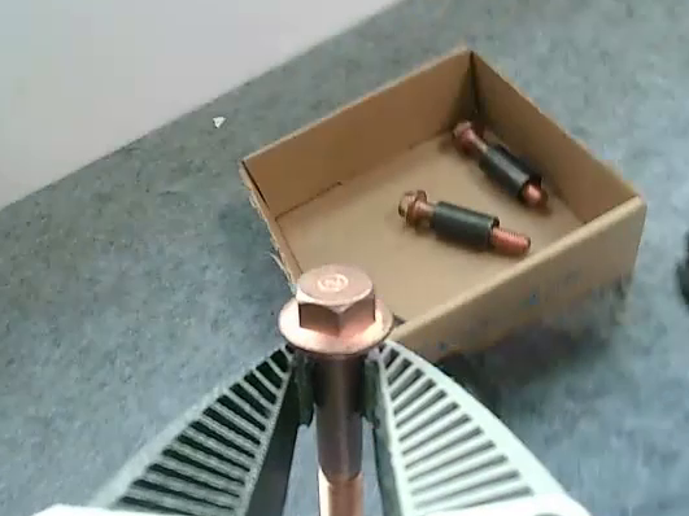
point column 441, row 336 range from camera ... 26.2 cm
depth of point column 171, row 367 ... 33.2 cm
range point column 353, row 25 to point column 441, row 336 ... 32.2 cm
range to point column 353, row 25 ... 48.7 cm
point column 677, row 48 distance from lens ... 38.0 cm
point column 434, row 510 vs point column 236, row 147 nearer ... point column 434, row 510
point column 317, row 14 range from camera ... 46.8 cm
